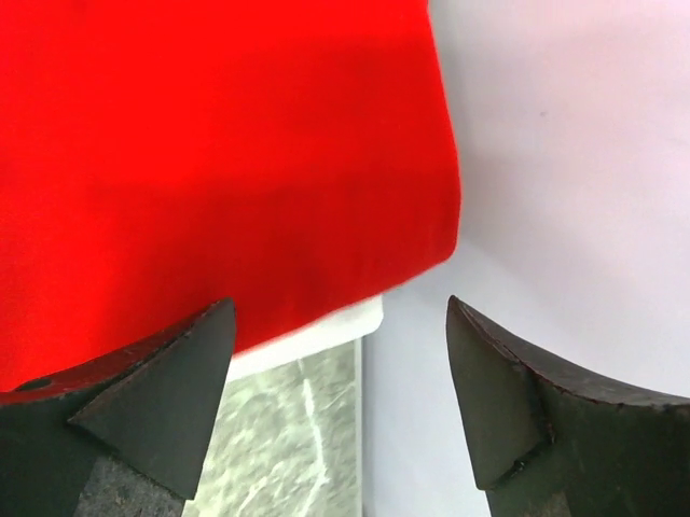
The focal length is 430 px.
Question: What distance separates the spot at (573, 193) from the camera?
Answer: I'd say 18.3 centimeters.

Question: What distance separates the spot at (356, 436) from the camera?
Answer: I'd say 33.4 centimeters.

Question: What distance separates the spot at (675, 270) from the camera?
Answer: I'd say 15.5 centimeters.

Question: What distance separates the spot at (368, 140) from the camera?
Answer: I'd say 17.5 centimeters.

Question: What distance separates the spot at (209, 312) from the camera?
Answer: I'd say 12.7 centimeters.

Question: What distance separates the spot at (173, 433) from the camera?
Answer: I'd say 9.9 centimeters.

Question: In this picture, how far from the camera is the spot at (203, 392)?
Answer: Its depth is about 11.7 centimeters.

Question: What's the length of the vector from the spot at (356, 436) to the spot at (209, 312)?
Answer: 24.6 centimeters or so.

